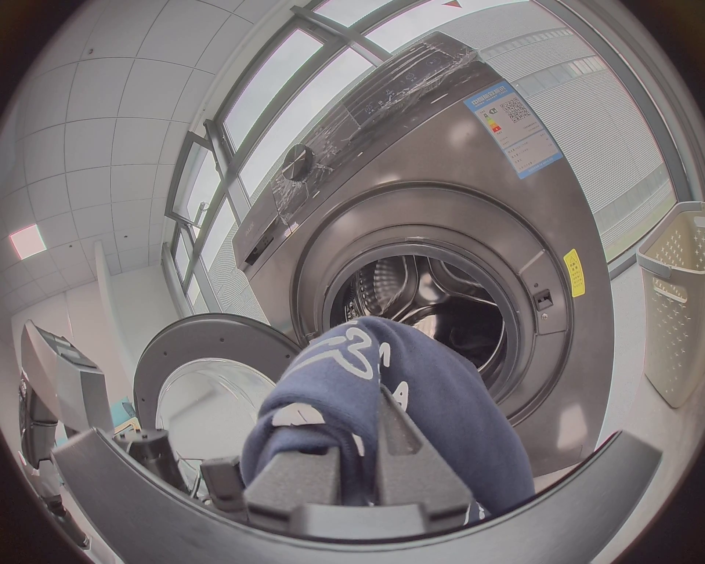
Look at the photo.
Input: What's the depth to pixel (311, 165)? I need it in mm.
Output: Approximately 262 mm.
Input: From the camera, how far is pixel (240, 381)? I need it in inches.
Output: Depth: 11.6 in.
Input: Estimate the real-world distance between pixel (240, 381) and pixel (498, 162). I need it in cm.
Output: Looks like 50.1 cm.
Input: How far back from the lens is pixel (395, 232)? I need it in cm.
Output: I'd estimate 24.8 cm.
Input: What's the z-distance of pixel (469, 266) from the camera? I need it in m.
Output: The depth is 0.208 m.
